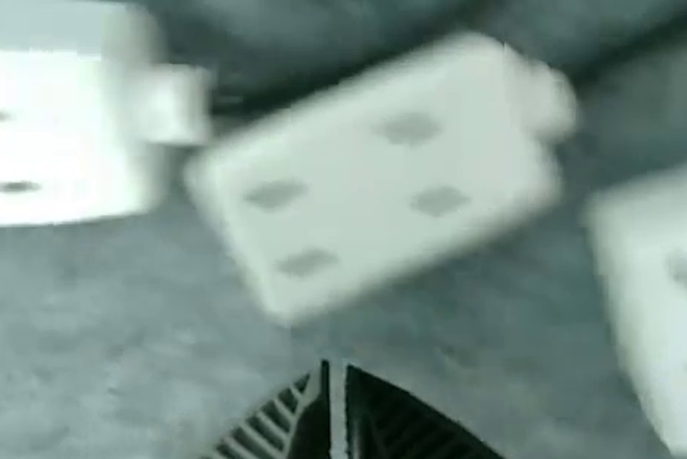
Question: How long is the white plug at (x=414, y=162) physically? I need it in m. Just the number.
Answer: 0.060

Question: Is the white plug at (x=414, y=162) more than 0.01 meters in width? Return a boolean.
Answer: True

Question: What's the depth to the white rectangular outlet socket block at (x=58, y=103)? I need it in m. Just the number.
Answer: 0.091

